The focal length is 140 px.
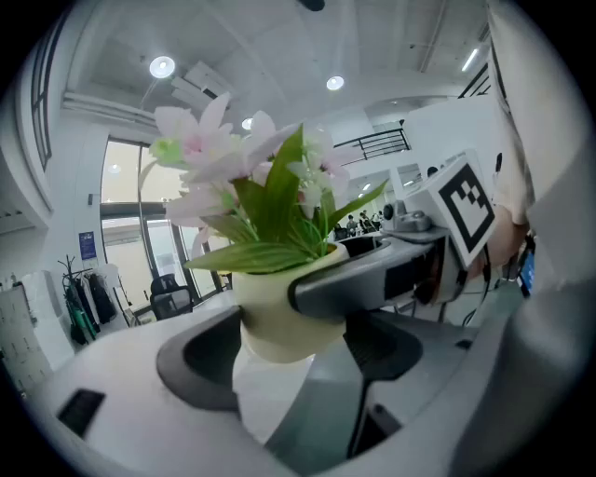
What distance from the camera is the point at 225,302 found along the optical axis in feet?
9.873
